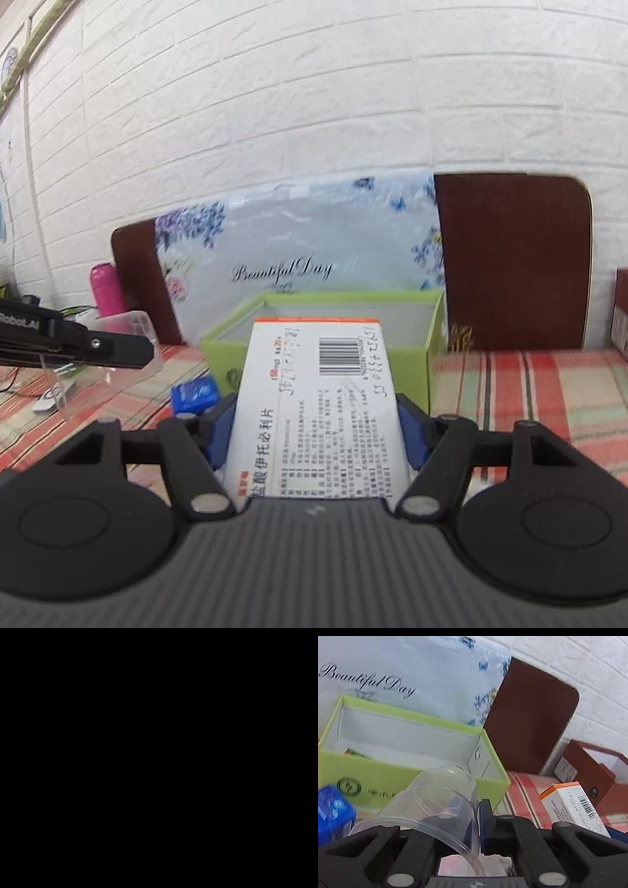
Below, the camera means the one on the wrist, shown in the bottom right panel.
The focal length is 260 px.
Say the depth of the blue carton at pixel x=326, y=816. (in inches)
9.7
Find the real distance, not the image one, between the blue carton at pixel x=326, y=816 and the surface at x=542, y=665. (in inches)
18.8
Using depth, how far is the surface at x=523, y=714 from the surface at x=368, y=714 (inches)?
12.2
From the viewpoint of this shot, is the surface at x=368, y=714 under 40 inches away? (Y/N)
Y
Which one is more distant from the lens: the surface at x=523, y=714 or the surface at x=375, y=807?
surface at x=523, y=714
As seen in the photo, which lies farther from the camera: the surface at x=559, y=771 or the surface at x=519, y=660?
surface at x=559, y=771
